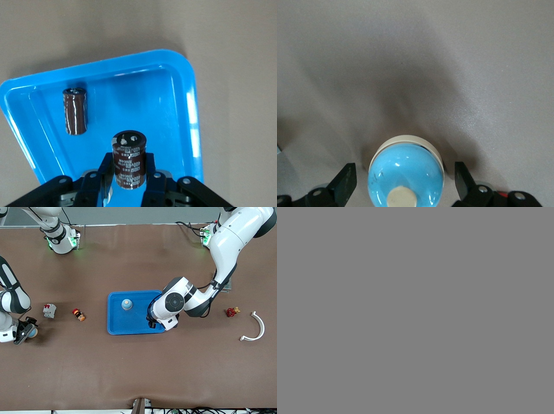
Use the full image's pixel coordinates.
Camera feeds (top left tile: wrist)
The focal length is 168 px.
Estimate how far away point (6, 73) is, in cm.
24.7
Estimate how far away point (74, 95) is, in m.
0.211
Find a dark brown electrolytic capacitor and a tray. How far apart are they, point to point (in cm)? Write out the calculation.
Dark brown electrolytic capacitor: at (75, 111), depth ≈ 21.9 cm
Tray: at (191, 112), depth ≈ 19.4 cm
Gap across the image ≈ 14.4 cm
Depth gap = 21.9 - 19.4 = 2.5 cm
Distance = sqrt(gap across the image^2 + depth gap^2) = sqrt(14.4^2 + 2.5^2) = 14.6 cm
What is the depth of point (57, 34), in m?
0.215
